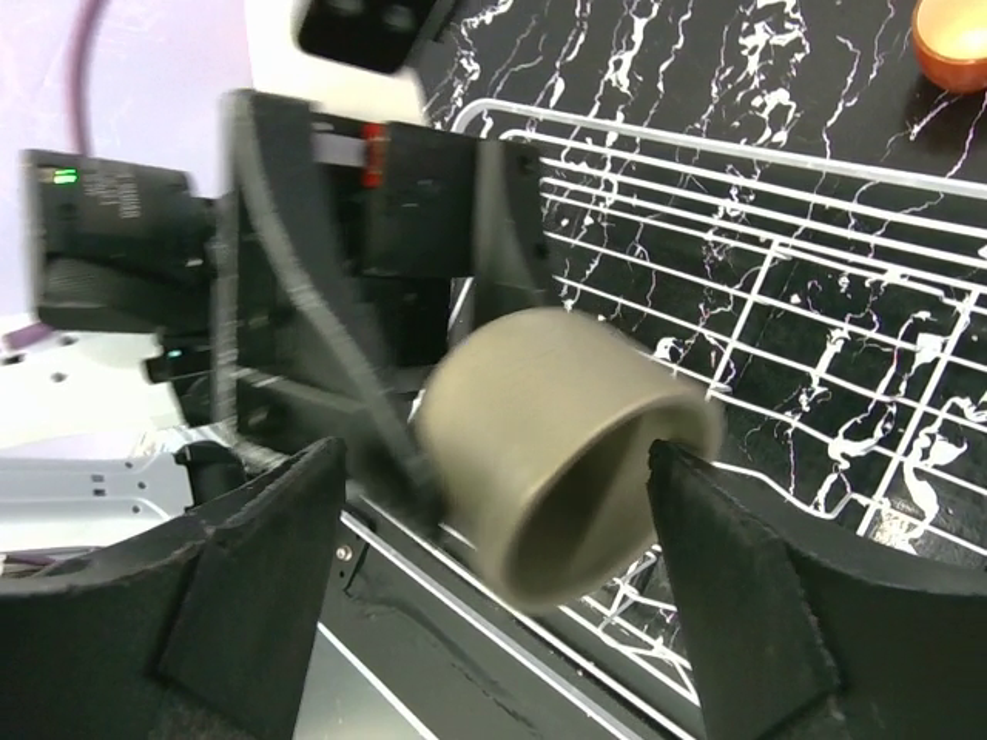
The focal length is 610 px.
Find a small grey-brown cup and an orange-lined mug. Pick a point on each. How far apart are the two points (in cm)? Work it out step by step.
Small grey-brown cup: pixel (540, 417), depth: about 11.8 cm
Orange-lined mug: pixel (947, 26), depth: about 32.7 cm
Gap across the image: about 31.0 cm
Depth gap = 32.7 - 11.8 = 20.9 cm
Total distance = sqrt(gap across the image^2 + depth gap^2) = sqrt(31.0^2 + 20.9^2) = 37.4 cm
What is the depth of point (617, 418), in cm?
11.3
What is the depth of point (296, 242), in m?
0.155
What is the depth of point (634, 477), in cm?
14.6
